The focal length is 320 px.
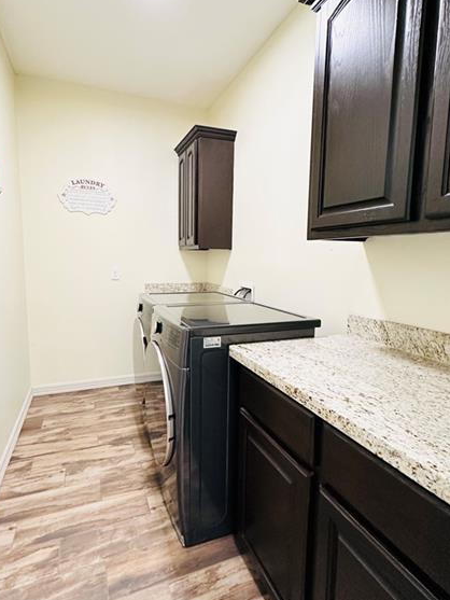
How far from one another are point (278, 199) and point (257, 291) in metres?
0.64

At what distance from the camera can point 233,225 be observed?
2.64 m

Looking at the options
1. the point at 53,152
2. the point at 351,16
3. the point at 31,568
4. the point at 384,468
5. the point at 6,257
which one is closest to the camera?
the point at 384,468

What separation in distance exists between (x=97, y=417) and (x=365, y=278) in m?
2.16

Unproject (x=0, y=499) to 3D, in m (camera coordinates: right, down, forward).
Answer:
(-1.15, 1.02, 1.62)

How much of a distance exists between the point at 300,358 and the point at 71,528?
4.35 feet

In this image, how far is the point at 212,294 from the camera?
2.56 m

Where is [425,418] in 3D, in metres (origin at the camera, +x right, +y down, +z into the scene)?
(0.44, 0.26, 0.73)

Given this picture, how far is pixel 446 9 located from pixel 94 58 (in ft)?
7.56

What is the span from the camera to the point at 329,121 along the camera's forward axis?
3.88 feet

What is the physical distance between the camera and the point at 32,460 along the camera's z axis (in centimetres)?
194

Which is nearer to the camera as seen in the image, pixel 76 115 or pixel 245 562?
pixel 245 562

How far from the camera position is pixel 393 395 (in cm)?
85

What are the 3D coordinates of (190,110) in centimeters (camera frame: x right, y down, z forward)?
(-34, -180, 304)

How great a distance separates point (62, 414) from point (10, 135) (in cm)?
213

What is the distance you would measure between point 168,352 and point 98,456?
1.08m

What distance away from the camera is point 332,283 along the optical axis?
163 cm

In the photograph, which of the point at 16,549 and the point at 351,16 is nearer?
the point at 351,16

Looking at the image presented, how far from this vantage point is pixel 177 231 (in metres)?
3.15

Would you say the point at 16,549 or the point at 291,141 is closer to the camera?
the point at 16,549

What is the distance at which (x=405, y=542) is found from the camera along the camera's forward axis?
63 cm

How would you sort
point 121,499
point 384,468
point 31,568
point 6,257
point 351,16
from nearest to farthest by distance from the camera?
point 384,468, point 351,16, point 31,568, point 121,499, point 6,257

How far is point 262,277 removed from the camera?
224cm
